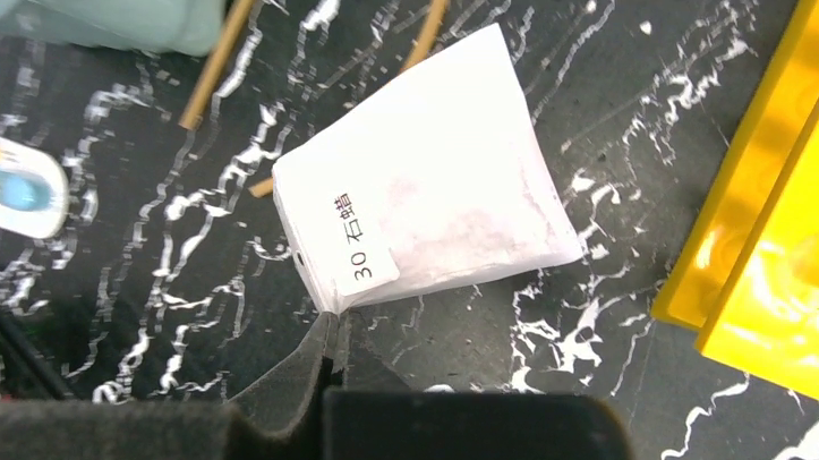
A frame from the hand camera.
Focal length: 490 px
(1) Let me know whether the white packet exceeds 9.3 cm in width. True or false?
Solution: false
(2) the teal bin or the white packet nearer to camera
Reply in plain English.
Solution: Closer: the white packet
